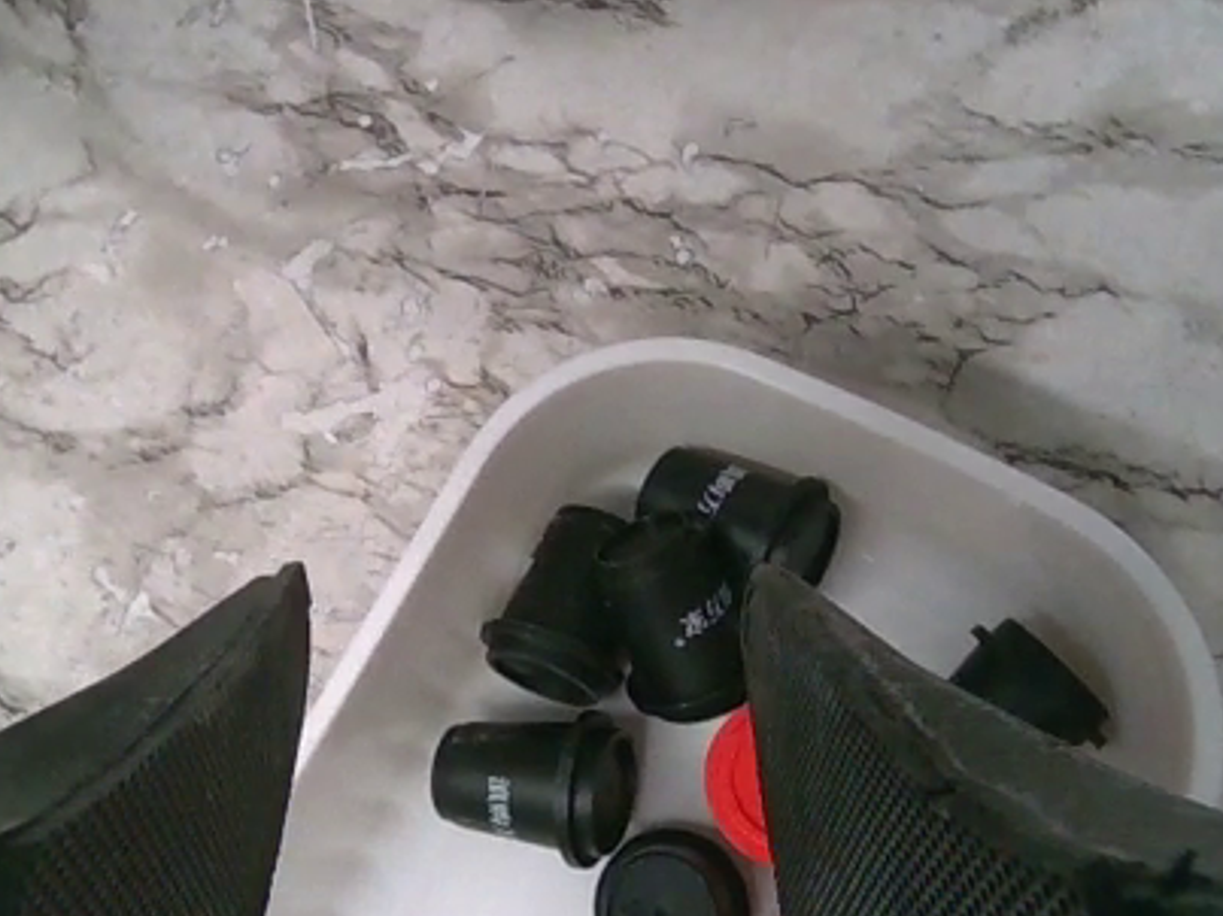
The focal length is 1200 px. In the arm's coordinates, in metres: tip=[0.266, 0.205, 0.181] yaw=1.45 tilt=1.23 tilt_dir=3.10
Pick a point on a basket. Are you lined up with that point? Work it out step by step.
Basket: pixel (447, 550)
Spot straight below the gripper: (661, 747)
Error right in the image: about -0.040 m
Error up in the image: about 0.038 m
Image right, in the arm's axes = (cos(yaw), sin(yaw)) = (cos(1.45), sin(1.45)) = (0.121, 0.993)
Image up, in the arm's axes = (-sin(yaw), cos(yaw)) = (-0.993, 0.121)
Move = error right * image right + error up * image up = -0.040 * (0.121, 0.993) + 0.038 * (-0.993, 0.121) = (-0.043, -0.035) m
Goal = tip + move = (0.266, 0.205) + (-0.043, -0.035) = (0.223, 0.170) m
Distance to move = sqrt((-0.043)^2 + (-0.035)^2) = 0.055 m
Lined up (within 0.02 m)? 0.055 >= 0.02, so no
